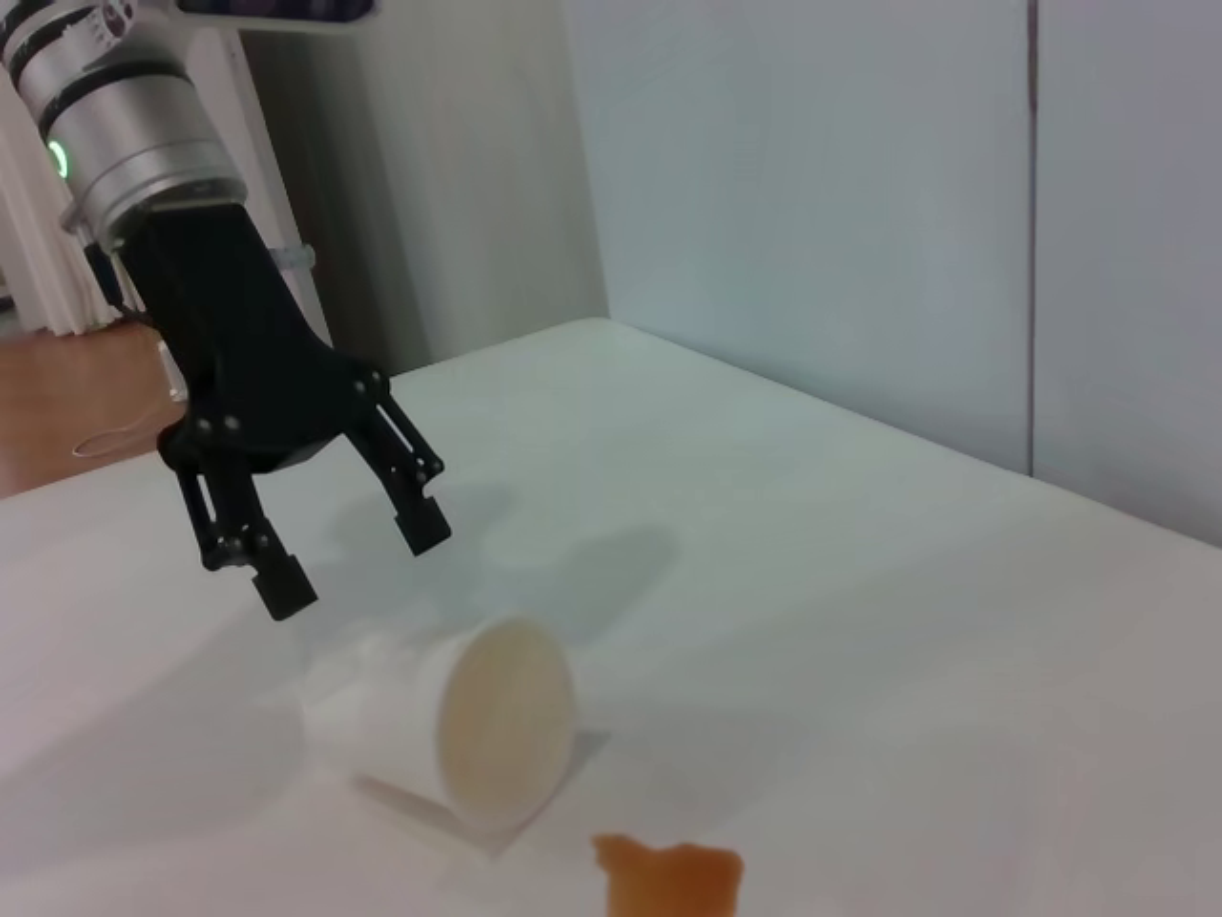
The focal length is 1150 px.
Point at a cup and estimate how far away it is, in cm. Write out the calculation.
Location: (470, 721)
Opposite edges: (431, 638), (449, 812)
Span in pixels = sqrt((449 - 431)**2 + (812 - 638)**2) = 175 px
Actual span ~ 5.8 cm
Depth = focal length * actual span / span in pixels = 1150 * 5.8 / 175 = 38.1 cm
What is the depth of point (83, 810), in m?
0.46
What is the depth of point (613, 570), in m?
0.57
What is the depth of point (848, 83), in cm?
64.0
